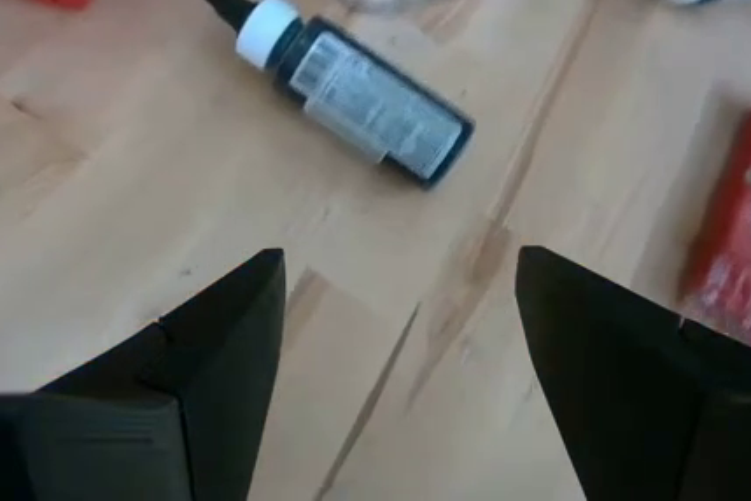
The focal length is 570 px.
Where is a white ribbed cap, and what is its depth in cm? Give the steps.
Location: (272, 16)
Endpoints: (246, 58), (283, 1)
Apparent span = √((283 − 246)² + (58 − 1)²) = 68 px
Physical span ≈ 2.6 cm
Depth = focal length × physical span ÷ apparent span = 570 × 2.6 ÷ 68 = 21.8 cm
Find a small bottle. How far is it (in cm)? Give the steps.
Location: (408, 130)
Endpoints: (303, 109), (352, 39)
Apparent span = √((352 − 303)² + (109 − 39)²) = 85 px
Physical span ≈ 3.2 cm
Depth = focal length × physical span ÷ apparent span = 570 × 3.2 ÷ 85 = 21.5 cm
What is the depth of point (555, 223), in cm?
25.3
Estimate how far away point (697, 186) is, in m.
0.288
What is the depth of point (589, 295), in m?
0.083
